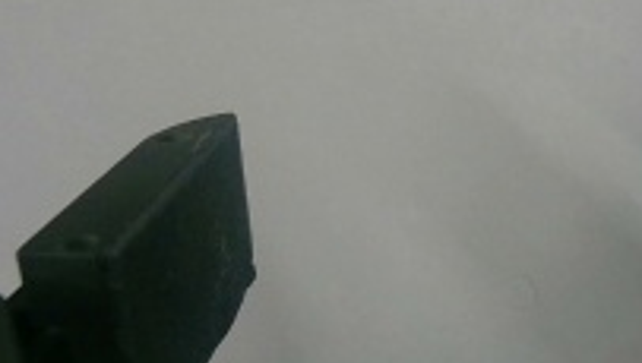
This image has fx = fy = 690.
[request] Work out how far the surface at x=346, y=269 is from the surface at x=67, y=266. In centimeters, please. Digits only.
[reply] 8.3
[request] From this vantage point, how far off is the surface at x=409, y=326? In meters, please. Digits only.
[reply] 0.139
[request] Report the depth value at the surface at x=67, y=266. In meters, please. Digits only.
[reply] 0.074
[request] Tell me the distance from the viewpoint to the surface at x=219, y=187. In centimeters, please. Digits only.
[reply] 9.8
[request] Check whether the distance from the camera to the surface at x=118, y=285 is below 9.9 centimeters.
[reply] Yes.
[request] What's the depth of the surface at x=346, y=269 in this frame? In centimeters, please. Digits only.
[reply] 15.0
